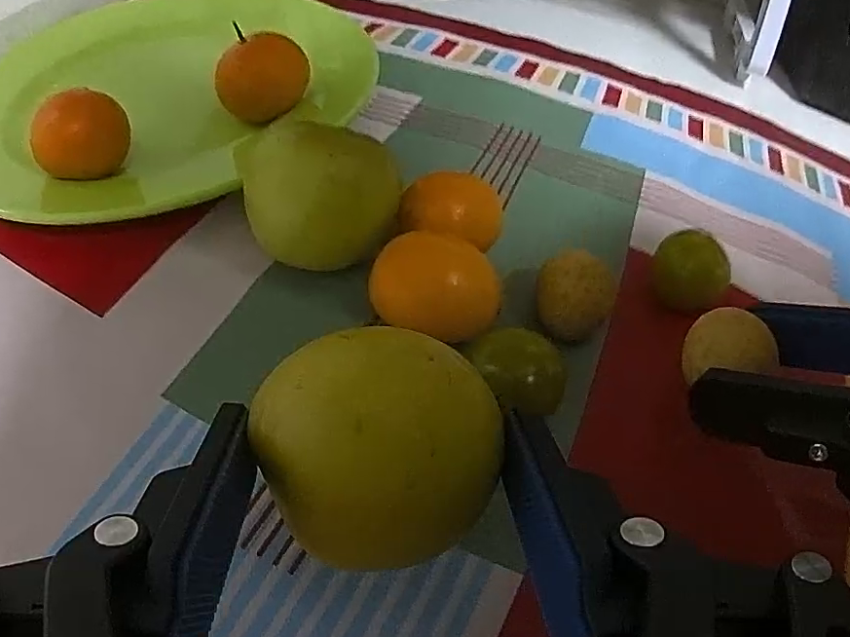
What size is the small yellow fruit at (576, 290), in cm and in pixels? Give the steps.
Physical span ≈ 2.8 cm
Edge pixels: (576, 249), (576, 342)
Apparent span = 342 − 249 = 93 px
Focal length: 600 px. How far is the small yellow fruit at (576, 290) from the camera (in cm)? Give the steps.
Distance from the camera = focal length × physical span / apparent span = 600 × 2.8 / 93 = 18.1 cm
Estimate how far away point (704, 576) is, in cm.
6.3
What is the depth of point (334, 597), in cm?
12.6
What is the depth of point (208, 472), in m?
0.090
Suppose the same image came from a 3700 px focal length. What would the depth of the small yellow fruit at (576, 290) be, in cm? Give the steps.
Distance from the camera = focal length × physical span / apparent span = 3700 × 2.8 / 93 = 111.4 cm
